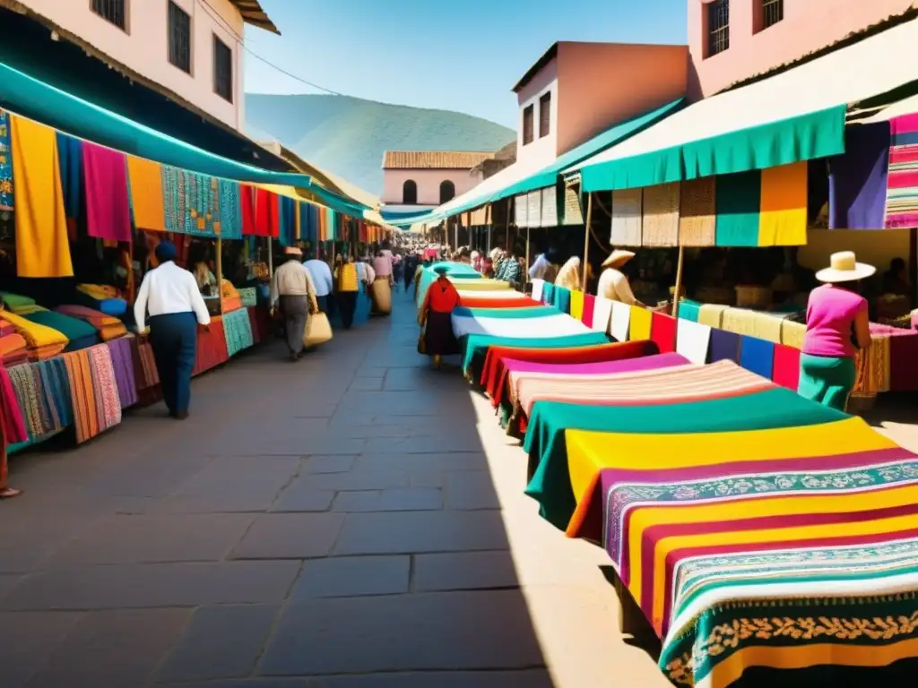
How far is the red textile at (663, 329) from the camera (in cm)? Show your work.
Opposite edges: (663, 313), (662, 352)
Real size ≈ 34.1 cm
Apparent size = √((663 - 662)² + (352 - 313)²) = 39 px
Focal length ≈ 790 px
Distance from the camera = focal length · real size / apparent size = 790 · 34.1 / 39 = 690.7 cm
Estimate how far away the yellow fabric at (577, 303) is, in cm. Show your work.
Opposite edges: (578, 290), (576, 318)
Real size ≈ 34.1 cm
Apparent size = √((578 - 576)² + (318 - 290)²) = 28 px
Distance from the camera = focal length · real size / apparent size = 790 · 34.1 / 28 = 962.1 cm
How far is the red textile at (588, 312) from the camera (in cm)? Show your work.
Opposite edges: (589, 294), (586, 325)
Real size ≈ 36.3 cm
Apparent size = √((589 - 586)² + (325 - 294)²) = 31 px
Distance from the camera = focal length · real size / apparent size = 790 · 36.3 / 31 = 925.1 cm
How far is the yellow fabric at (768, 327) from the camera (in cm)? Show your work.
Opposite edges: (768, 313), (768, 341)
Real size ≈ 28.3 cm
Apparent size = 341 - 313 = 28 px
Distance from the camera = focal length · real size / apparent size = 790 · 28.3 / 28 = 798.5 cm
